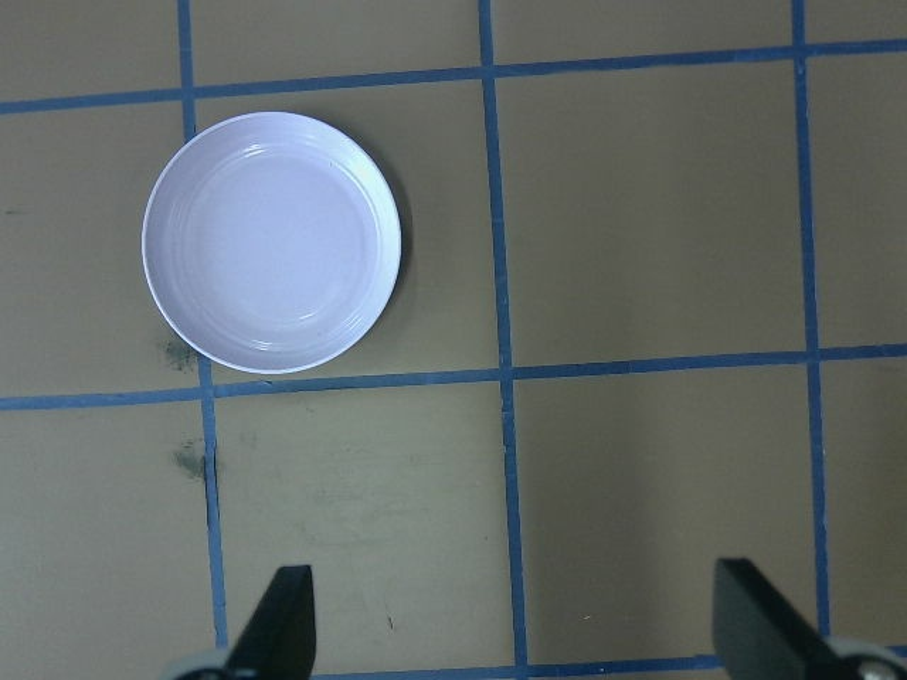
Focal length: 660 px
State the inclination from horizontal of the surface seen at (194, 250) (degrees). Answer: 15
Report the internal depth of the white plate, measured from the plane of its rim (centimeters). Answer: 2.0
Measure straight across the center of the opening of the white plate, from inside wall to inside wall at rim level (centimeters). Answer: 18.3
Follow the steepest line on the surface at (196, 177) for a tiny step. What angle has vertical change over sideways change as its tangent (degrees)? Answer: 33
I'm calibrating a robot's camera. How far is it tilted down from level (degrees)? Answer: 88
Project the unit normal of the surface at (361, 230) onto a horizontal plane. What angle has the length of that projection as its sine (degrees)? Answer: 9
